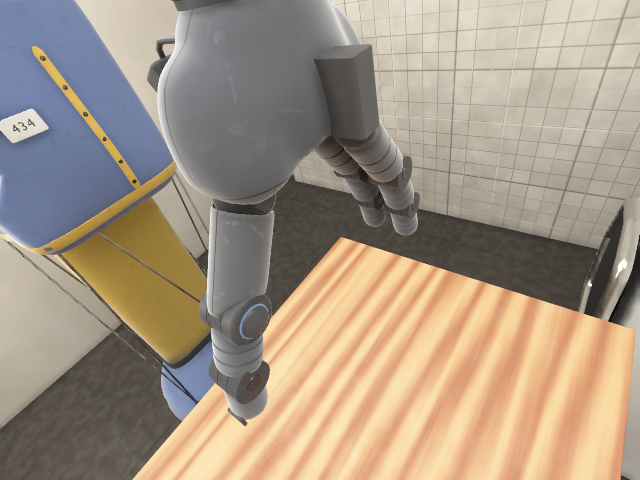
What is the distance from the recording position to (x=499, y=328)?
1.999ft

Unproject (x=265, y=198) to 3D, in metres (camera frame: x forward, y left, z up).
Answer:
(0.138, 0.023, 0.017)

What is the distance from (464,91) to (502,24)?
0.280 metres

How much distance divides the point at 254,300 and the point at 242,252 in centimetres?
2.7

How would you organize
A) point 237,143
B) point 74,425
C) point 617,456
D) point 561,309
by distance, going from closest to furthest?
point 237,143, point 617,456, point 561,309, point 74,425

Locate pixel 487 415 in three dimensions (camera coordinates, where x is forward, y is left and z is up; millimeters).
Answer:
(512, -258, -270)

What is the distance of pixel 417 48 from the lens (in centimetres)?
149.4

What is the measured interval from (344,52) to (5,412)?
226.8 centimetres

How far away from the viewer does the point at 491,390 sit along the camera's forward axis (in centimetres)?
53.7

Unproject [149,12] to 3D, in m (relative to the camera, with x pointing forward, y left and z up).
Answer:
(1.604, 0.823, 1.098)

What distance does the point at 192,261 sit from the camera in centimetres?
129.4

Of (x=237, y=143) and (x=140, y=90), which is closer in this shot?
(x=237, y=143)

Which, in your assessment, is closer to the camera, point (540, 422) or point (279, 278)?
point (540, 422)

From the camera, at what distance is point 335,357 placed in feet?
2.086

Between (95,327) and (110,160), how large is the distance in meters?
1.457

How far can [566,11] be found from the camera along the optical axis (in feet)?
3.739

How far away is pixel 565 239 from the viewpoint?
1668 mm

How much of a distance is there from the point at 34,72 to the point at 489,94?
1.547m

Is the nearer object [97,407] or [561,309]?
[561,309]

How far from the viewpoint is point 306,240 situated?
2107mm

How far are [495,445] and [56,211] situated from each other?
89.9cm

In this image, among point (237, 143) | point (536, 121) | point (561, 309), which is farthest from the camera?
point (536, 121)

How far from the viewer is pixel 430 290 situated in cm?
70.1
